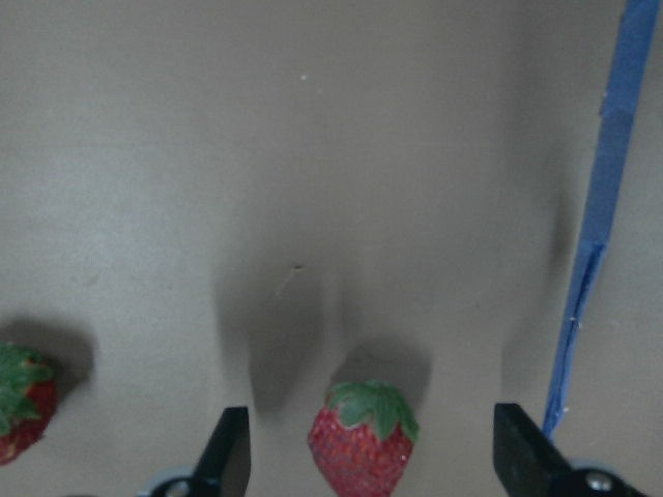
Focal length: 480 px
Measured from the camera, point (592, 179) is 14.0 cm away.
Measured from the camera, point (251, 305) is 14.2 cm away.
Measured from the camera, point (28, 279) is 13.3 cm away.
